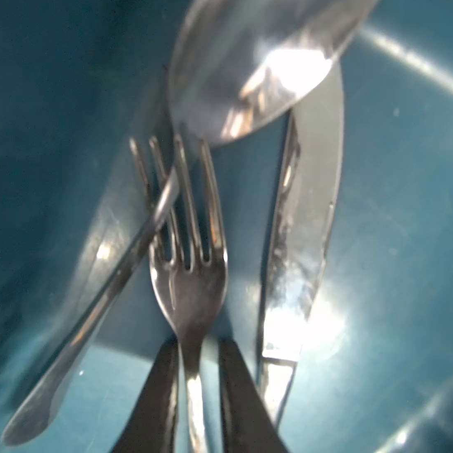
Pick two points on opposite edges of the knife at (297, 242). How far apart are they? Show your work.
True span: about 1.7 cm
Opposite edges: (269, 238), (326, 247)
Span in the image = sqrt((326 - 269)^2 + (247 - 238)^2) = 58 px
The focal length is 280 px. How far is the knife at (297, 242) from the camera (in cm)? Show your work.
Distance from the camera = focal length * true span / span in the image = 280 * 1.7 / 58 = 8.2 cm
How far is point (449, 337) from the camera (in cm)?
9.1
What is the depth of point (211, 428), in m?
0.063
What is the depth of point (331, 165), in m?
0.074
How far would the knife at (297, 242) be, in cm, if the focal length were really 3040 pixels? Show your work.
Distance from the camera = focal length * true span / span in the image = 3040 * 1.7 / 58 = 89.1 cm
